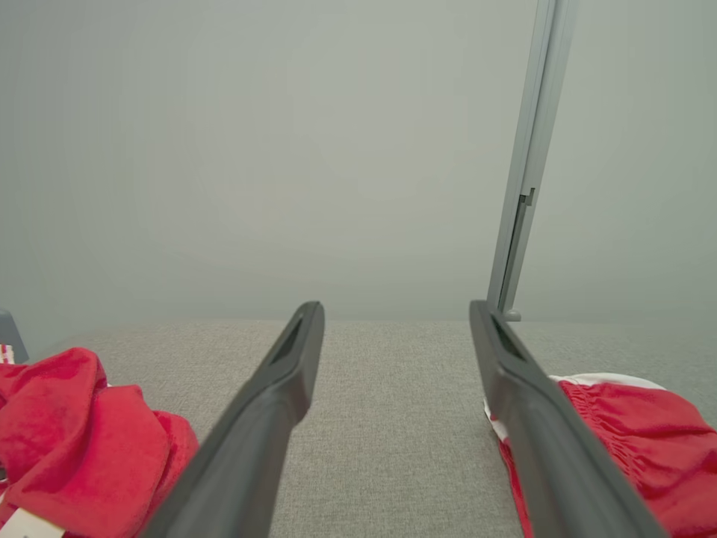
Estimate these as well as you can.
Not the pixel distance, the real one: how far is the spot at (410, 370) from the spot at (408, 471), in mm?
113 millimetres
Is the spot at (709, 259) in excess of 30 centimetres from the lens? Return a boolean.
true
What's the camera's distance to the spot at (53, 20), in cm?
53.7 centimetres
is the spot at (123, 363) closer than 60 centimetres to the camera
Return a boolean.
true
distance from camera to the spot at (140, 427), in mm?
233 millimetres
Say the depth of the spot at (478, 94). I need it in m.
0.584 metres
